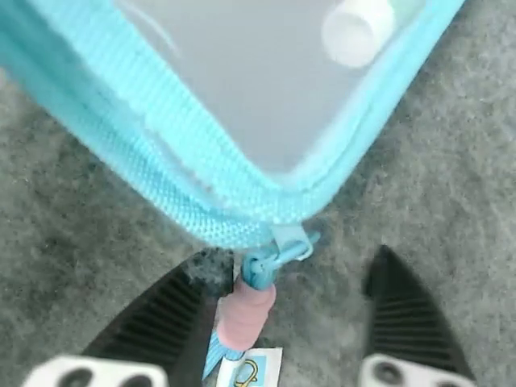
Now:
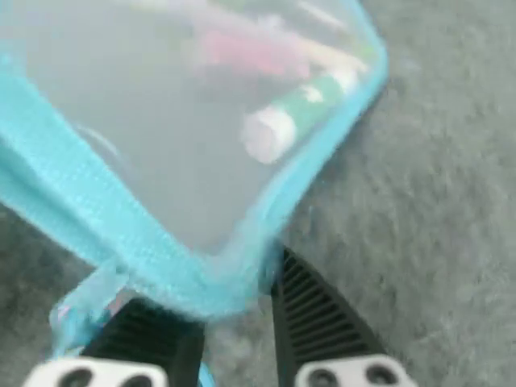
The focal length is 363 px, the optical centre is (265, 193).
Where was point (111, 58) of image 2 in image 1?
out of view
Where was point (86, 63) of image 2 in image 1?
out of view
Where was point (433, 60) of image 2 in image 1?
out of view
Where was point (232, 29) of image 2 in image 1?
out of view
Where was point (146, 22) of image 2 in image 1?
out of view
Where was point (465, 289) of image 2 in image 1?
out of view
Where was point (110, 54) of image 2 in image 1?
out of view
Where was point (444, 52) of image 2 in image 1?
out of view
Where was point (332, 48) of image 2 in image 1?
out of view
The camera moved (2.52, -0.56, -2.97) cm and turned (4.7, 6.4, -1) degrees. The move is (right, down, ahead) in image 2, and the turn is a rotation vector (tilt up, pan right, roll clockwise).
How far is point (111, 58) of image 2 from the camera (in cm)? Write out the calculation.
Same point in image 1: out of view, so can't triangulate
Depth by eye: about 18.4 cm
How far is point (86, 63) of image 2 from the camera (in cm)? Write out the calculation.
Same point in image 1: out of view, so can't triangulate
Depth by eye: about 18.2 cm
